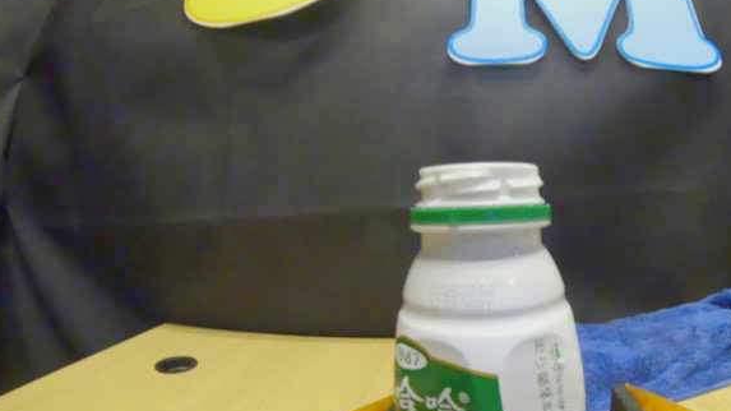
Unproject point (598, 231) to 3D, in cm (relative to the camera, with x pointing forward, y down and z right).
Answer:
(37.2, 3.0, 23.5)

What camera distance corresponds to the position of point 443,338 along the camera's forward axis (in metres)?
0.090

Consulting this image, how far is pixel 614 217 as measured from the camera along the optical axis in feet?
1.208

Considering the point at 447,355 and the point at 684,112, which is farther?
the point at 684,112

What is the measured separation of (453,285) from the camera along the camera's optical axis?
0.307ft

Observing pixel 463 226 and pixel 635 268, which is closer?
pixel 463 226

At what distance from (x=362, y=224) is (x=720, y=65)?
0.485m

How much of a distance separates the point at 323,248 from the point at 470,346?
0.354 meters

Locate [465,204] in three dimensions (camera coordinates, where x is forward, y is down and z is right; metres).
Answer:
(0.094, 0.000, 0.023)

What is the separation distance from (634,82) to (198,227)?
1.764 ft

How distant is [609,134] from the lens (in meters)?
0.370

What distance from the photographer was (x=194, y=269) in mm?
481

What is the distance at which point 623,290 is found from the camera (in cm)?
36.6

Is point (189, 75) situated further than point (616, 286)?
Yes

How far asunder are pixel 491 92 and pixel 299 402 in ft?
1.220

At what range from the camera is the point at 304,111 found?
43.9cm

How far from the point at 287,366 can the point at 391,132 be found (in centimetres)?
28.0

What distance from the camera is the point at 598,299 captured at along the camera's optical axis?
373mm

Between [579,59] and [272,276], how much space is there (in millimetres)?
431

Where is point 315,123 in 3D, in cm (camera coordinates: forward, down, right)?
(43.6, -9.8, -5.7)

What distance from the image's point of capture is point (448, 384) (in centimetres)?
8.7
